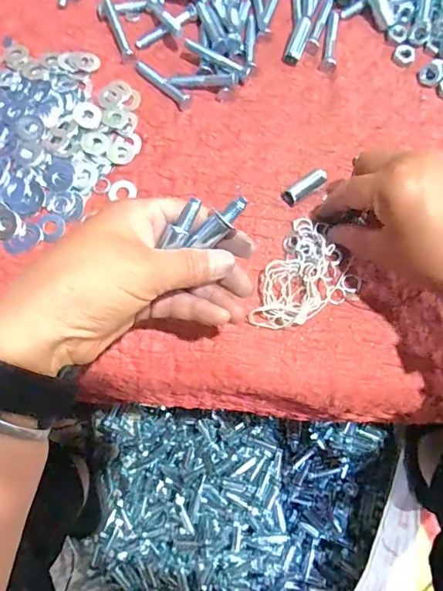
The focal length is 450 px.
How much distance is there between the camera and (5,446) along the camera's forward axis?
21.2 centimetres

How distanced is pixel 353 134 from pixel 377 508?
21.99 inches

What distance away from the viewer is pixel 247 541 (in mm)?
607

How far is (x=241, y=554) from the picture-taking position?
0.604 meters

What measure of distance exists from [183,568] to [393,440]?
1.203 ft

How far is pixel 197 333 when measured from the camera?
0.314 m

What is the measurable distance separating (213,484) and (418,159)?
0.518 metres

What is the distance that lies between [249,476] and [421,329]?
396 millimetres

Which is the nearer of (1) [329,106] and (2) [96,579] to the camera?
(1) [329,106]

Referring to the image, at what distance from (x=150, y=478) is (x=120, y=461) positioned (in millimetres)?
58

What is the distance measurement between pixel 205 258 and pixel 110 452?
0.555 m

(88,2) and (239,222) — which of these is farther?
(88,2)

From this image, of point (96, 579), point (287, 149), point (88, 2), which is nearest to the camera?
point (287, 149)

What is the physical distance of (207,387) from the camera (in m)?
0.320

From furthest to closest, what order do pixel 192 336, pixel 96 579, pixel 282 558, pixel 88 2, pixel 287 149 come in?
1. pixel 96 579
2. pixel 282 558
3. pixel 88 2
4. pixel 287 149
5. pixel 192 336

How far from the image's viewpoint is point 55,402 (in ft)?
0.782

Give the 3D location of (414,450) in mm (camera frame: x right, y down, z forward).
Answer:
(287, 232, 671)

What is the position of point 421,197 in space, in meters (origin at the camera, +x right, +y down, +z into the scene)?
(0.110, -0.054, 0.249)

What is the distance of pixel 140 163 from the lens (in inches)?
13.90

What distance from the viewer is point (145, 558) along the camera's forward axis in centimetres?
66.1

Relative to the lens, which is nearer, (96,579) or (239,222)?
(239,222)

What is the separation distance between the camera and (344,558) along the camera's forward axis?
2.080 feet

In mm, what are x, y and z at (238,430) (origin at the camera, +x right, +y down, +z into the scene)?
(25, 194, 649)
